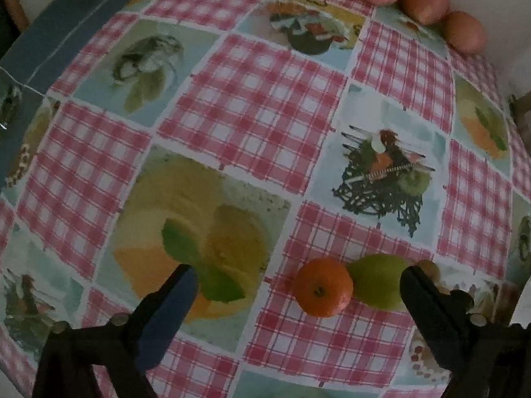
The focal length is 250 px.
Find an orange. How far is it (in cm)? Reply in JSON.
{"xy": [324, 282], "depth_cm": 13.5}
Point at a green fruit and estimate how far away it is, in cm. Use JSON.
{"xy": [375, 275], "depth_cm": 14.3}
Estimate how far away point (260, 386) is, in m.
0.134
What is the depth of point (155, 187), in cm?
15.5
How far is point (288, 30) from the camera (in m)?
0.209
